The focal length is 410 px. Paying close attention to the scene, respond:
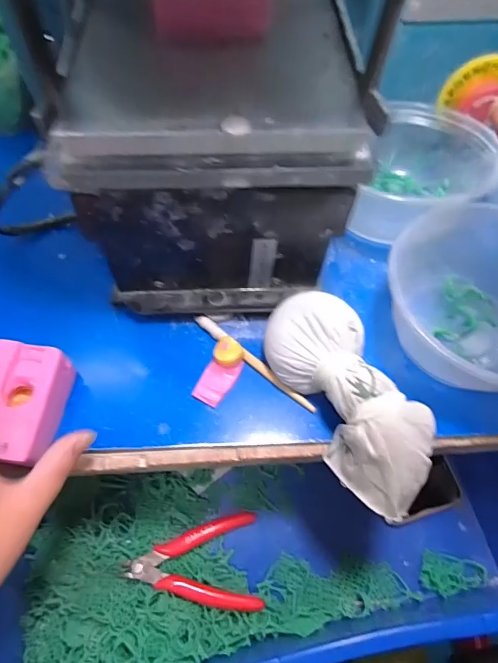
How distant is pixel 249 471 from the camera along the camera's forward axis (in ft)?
1.255

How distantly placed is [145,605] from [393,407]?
0.265 meters

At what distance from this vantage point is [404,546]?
36.6 centimetres

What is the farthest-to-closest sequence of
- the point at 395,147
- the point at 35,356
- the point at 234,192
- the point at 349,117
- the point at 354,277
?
the point at 395,147 → the point at 354,277 → the point at 35,356 → the point at 234,192 → the point at 349,117

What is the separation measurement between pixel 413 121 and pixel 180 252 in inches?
8.26

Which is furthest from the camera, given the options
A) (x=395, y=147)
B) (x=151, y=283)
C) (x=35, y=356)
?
(x=395, y=147)

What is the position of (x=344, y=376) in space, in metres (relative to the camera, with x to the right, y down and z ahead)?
(0.056, 0.027, 0.241)

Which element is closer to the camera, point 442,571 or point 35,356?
point 35,356

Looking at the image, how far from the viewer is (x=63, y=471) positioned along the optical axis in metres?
0.218

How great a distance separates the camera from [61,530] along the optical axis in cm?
34.4

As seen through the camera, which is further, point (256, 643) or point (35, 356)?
point (256, 643)

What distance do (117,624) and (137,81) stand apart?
0.376m

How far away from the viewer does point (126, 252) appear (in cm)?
26.5

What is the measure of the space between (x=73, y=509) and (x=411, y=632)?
0.288 metres

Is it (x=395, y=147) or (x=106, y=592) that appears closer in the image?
(x=106, y=592)

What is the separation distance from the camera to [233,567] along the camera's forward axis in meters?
0.353

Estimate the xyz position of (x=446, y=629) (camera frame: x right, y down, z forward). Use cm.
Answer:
(13.8, 20.9, 28.1)

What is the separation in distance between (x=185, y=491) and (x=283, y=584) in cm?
11.8

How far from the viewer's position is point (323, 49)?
21.3 cm

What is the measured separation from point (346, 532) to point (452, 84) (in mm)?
393

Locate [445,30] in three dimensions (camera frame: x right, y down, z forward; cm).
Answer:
(14.8, -22.8, 32.8)

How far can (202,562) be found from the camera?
35.1 centimetres

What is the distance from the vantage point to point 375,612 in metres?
0.341
